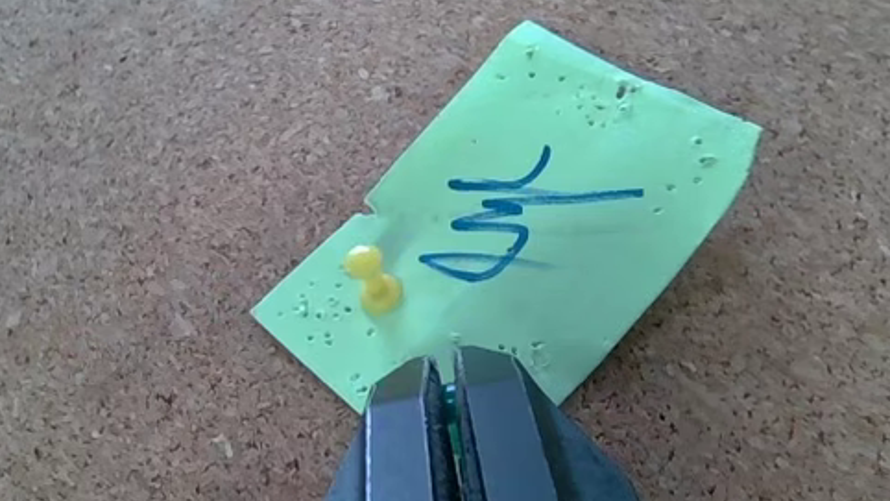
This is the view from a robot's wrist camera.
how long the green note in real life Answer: approximately 3.1 inches
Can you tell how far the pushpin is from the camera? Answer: approximately 4.8 inches
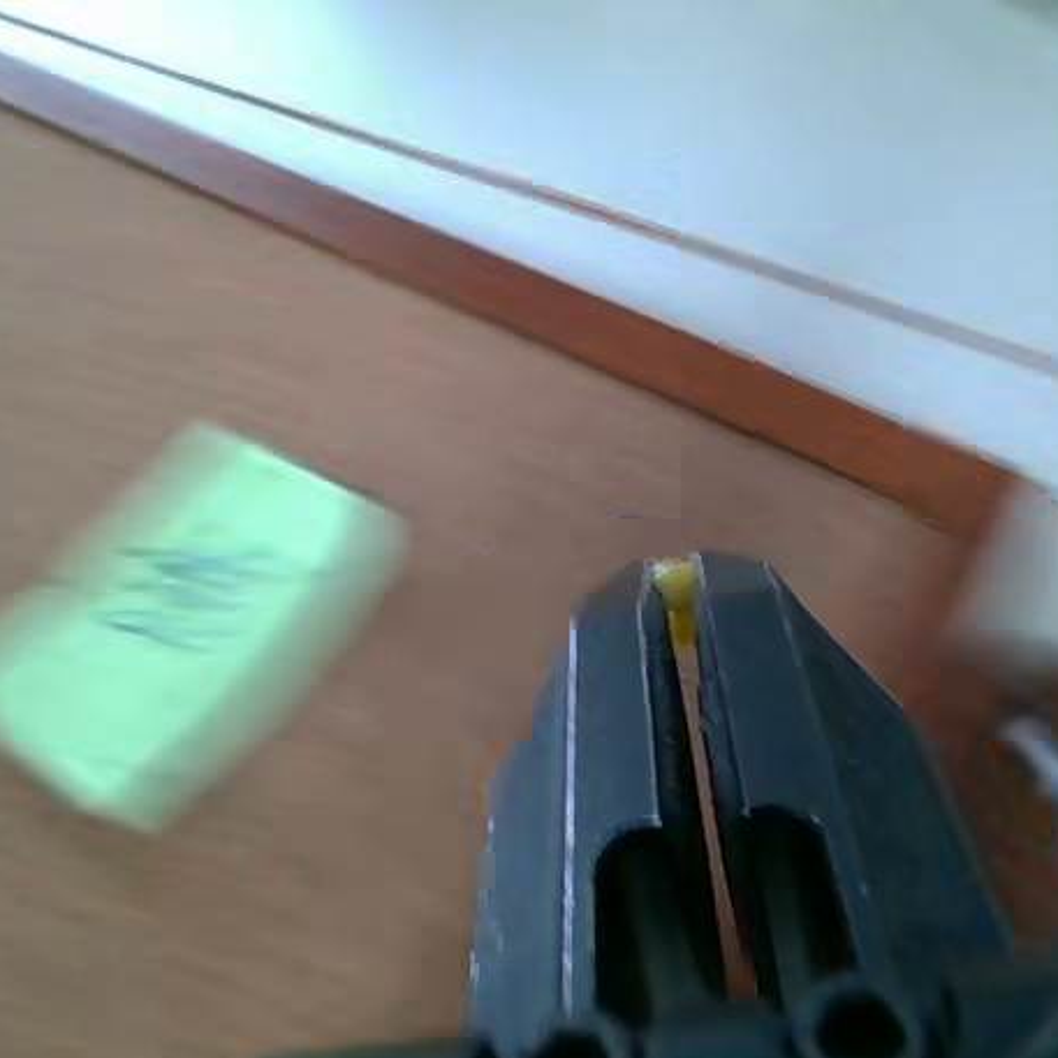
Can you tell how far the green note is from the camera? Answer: approximately 7.1 inches
